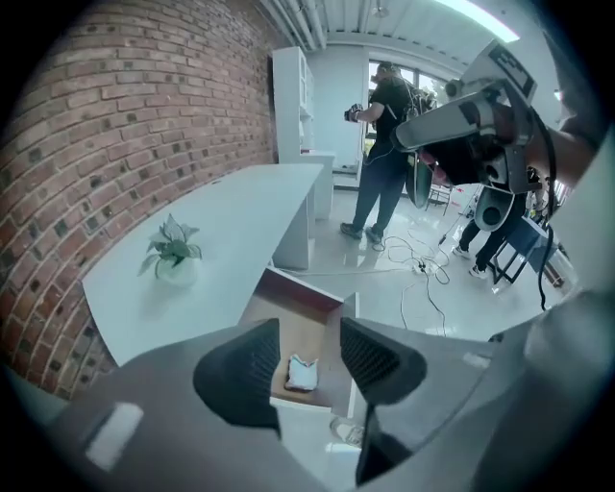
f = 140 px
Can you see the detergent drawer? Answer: No.
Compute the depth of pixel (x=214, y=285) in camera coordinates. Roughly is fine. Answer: Pixel (x=214, y=285) has a depth from the camera of 18 centimeters.
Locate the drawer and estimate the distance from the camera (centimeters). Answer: (x=301, y=293), 42 centimeters
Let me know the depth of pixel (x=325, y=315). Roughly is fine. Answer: Pixel (x=325, y=315) lies at roughly 45 centimeters from the camera.
